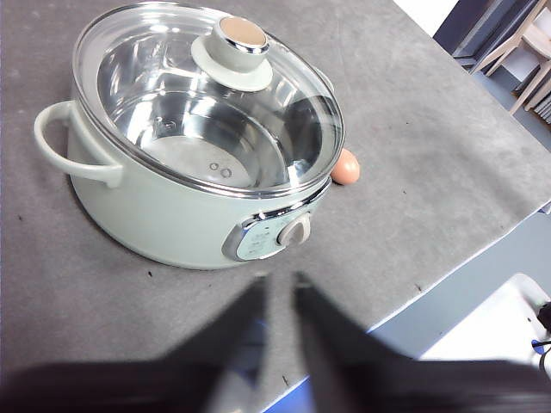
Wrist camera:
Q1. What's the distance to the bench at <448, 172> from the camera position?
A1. 67.4 cm

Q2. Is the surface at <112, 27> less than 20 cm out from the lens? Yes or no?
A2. no

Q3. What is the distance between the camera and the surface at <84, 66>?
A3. 30.2 cm

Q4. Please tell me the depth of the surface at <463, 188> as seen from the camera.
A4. 66.2 cm

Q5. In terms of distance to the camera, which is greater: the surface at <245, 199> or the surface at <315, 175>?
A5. the surface at <315, 175>

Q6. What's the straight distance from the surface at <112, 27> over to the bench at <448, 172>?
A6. 55.4 cm

